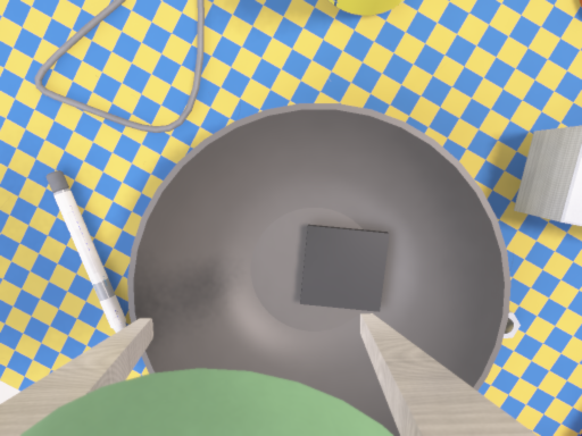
the tile at (343, 268) vs pixel (477, 377) farther - the tile at (343, 268)
range the bowl at (254, 249) to the pen at (86, 250) - 10.2 centimetres
3D distance between pixel (89, 135) and the tile at (343, 268) - 17.5 centimetres
direct distance pixel (50, 10)–pixel (143, 179) - 11.3 centimetres
